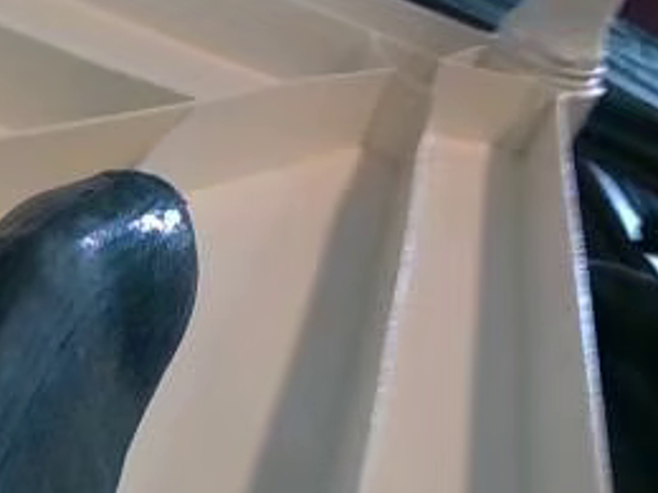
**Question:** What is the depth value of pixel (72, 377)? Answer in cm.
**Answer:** 7.7 cm

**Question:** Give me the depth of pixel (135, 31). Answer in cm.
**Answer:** 35.5 cm

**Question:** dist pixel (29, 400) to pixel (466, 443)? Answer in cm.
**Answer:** 17.2 cm

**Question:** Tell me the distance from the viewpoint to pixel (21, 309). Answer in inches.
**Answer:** 2.9 in

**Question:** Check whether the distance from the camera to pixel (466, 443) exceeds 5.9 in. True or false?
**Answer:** true

